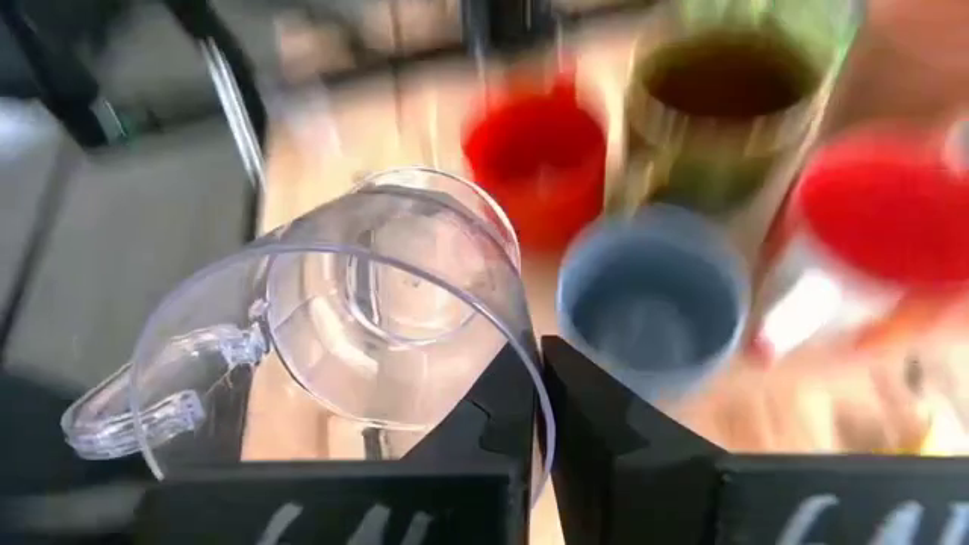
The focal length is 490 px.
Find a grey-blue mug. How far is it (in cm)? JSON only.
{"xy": [651, 309], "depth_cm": 29.9}
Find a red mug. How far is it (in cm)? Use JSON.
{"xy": [533, 152], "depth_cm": 34.6}
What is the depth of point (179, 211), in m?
1.895
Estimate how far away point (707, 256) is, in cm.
24.2
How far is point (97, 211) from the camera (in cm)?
197.5
